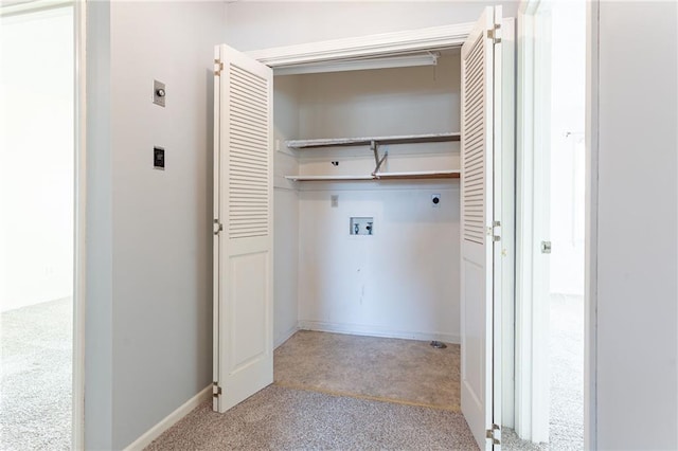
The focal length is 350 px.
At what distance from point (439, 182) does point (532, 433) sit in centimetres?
210

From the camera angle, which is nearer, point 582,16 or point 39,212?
point 39,212

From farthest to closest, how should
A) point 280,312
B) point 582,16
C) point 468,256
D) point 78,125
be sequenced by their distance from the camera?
point 280,312 → point 582,16 → point 468,256 → point 78,125

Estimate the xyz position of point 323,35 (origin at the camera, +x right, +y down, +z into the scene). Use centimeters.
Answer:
(-10, -122, 223)

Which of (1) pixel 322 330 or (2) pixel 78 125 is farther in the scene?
(1) pixel 322 330

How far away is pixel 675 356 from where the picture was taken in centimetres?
71

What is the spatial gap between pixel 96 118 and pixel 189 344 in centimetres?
132

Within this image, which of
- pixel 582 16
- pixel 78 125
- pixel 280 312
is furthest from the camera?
pixel 280 312

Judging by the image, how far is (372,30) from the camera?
84.5 inches

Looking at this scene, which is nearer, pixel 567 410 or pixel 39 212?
pixel 39 212

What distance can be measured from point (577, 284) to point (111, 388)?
5731 mm

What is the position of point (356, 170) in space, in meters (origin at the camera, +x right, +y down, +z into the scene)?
(0.18, -0.55, 3.51)

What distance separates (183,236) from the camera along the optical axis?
2027mm

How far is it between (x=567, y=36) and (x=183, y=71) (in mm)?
2984

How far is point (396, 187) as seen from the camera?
135 inches

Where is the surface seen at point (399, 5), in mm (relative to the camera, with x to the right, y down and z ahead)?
(366, -1322, 2098)

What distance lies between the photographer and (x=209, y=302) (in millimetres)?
2242

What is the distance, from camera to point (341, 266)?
3604 millimetres

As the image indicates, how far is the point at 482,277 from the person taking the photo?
5.71ft

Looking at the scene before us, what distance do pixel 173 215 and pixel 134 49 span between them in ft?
2.75

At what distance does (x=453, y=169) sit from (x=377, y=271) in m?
1.22

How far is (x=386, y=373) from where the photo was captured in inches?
104

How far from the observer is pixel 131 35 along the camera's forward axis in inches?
65.7
